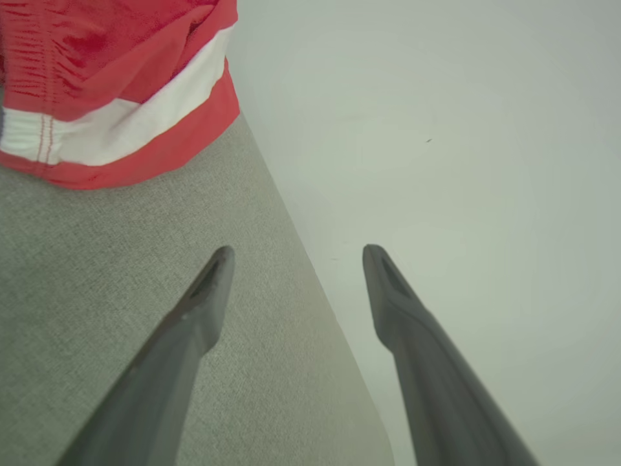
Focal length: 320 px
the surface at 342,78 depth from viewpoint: 21 inches
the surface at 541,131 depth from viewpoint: 22 inches
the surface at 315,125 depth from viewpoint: 22 inches
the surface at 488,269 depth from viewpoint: 27 inches
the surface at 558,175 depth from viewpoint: 23 inches
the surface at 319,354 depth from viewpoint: 15 inches
